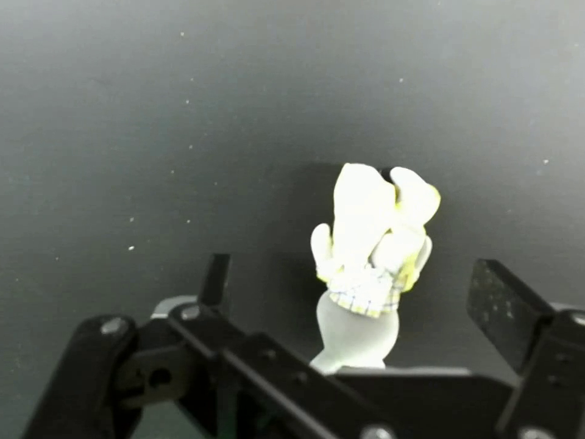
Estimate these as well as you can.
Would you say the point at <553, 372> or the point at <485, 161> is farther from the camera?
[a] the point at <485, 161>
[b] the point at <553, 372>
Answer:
a
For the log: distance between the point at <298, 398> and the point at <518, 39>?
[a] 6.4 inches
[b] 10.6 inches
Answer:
a
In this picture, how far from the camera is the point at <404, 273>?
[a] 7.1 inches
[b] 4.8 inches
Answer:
a
